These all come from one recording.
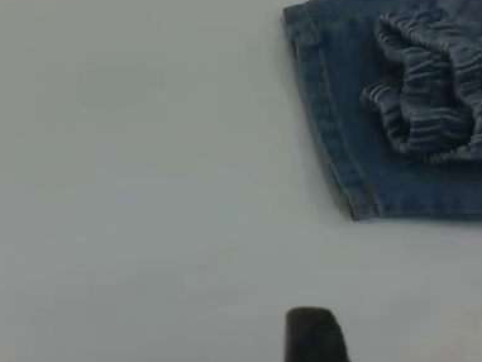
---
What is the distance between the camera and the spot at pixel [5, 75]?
approx. 599 mm
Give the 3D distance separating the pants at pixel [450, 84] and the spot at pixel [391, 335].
approx. 173 mm
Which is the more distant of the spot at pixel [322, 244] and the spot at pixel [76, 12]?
the spot at pixel [76, 12]
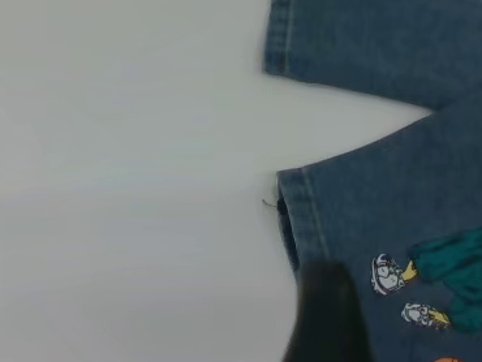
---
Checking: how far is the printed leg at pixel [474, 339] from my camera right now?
approx. 450 mm
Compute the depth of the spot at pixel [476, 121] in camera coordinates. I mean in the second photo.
approx. 523 mm
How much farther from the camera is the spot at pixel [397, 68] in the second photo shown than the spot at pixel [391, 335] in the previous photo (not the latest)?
85 mm
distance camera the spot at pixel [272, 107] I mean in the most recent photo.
approx. 545 mm
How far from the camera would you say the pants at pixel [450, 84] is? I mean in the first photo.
approx. 523 mm
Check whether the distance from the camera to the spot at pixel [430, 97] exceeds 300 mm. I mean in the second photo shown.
yes
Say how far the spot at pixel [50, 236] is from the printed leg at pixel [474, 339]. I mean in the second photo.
approx. 253 mm
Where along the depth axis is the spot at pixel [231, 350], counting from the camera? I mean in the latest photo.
approx. 449 mm
